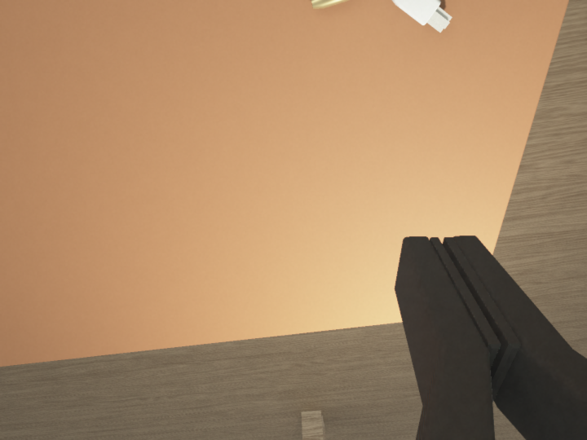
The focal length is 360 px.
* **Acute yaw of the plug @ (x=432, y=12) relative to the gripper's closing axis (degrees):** 32°
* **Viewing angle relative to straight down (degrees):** 40°
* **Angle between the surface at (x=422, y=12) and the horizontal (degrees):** 0°
